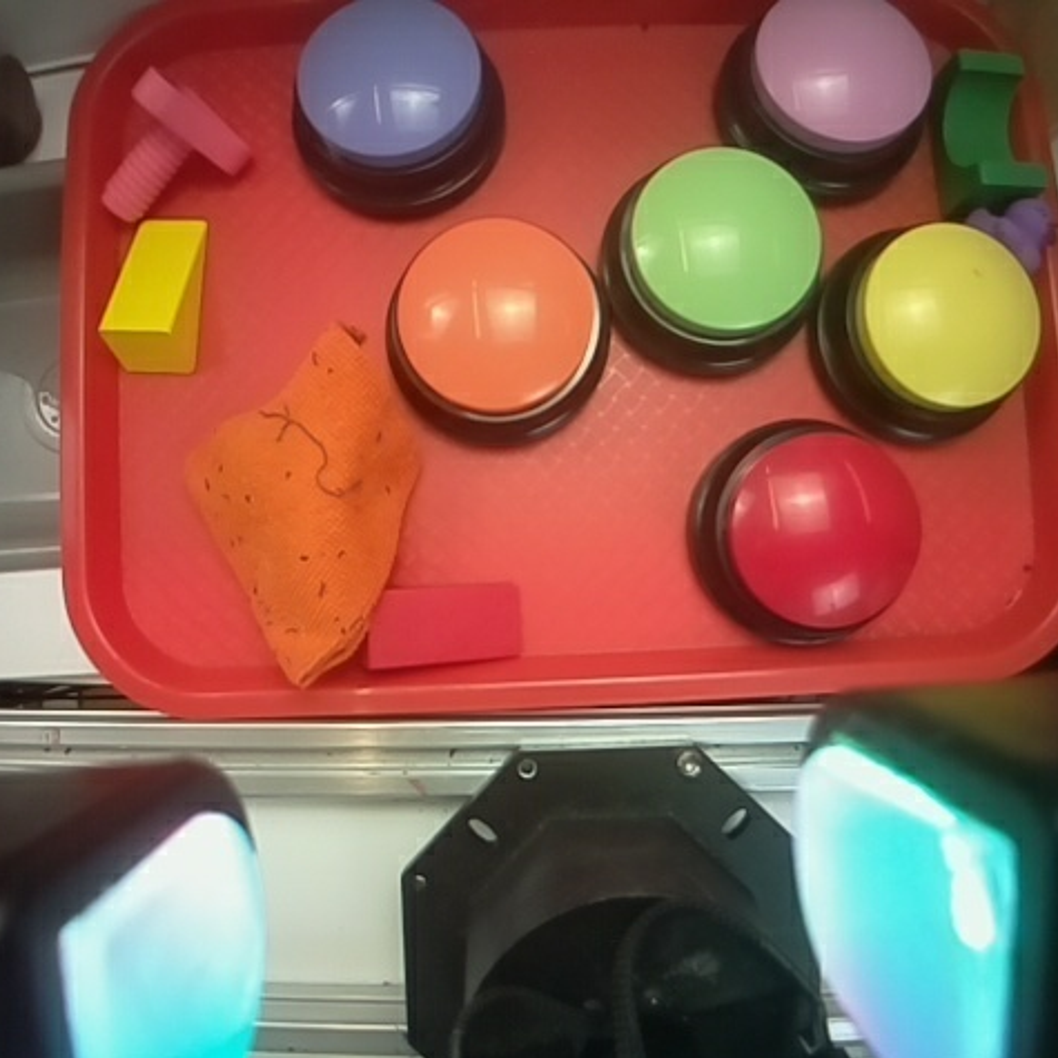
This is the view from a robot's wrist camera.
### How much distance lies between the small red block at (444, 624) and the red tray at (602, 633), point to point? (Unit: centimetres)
6.4 cm

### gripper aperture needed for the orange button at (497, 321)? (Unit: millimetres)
79 mm

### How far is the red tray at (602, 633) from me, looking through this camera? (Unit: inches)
11.7 in

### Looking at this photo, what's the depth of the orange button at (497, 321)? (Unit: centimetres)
26.5 cm

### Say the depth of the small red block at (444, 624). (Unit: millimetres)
284 mm

